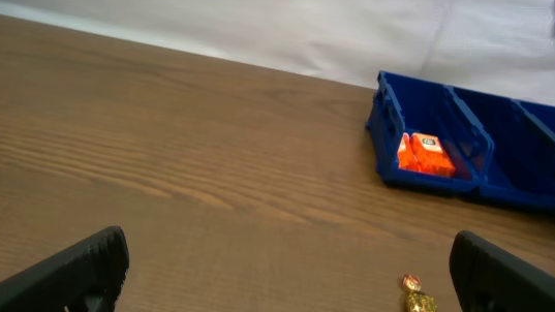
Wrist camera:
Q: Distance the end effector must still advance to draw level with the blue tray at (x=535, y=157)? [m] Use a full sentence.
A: The gripper's remaining advance to be level with the blue tray at (x=535, y=157) is 0.296 metres.
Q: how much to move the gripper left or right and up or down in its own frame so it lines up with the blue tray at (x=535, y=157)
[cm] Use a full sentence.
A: To line the gripper up with the blue tray at (x=535, y=157) in its own frame, it should move 29.3 centimetres to the right and 14.2 centimetres down.
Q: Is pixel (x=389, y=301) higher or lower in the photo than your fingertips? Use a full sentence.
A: Pixel (x=389, y=301) is lower in the photo.
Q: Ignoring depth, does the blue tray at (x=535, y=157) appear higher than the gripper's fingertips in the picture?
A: Yes.
